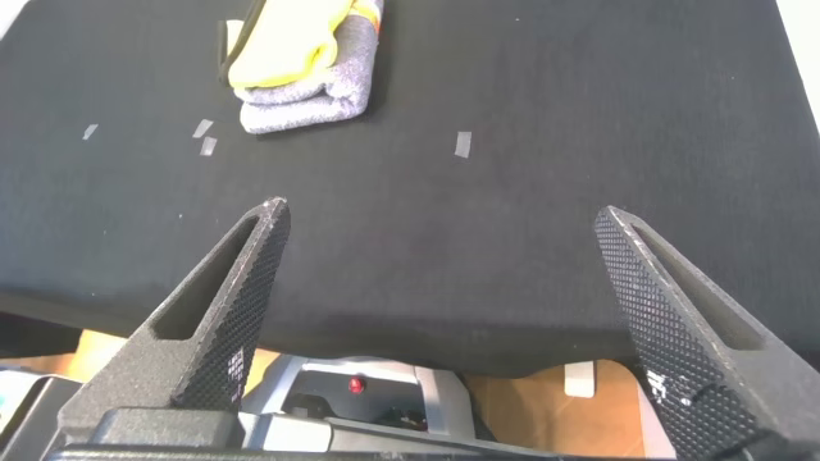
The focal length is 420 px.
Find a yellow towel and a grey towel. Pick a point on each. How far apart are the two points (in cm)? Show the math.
Yellow towel: pixel (291, 49), depth ~ 42.8 cm
Grey towel: pixel (326, 97), depth ~ 45.8 cm
Difference across the image ~ 5.1 cm
Depth difference = 45.8 - 42.8 = 3.0 cm
Total distance = sqrt(difference across the image**2 + depth difference**2) = sqrt(5.1**2 + 3.0**2) = 5.9 cm
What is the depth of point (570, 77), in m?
0.415
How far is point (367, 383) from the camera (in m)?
0.350
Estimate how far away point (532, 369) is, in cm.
33.9
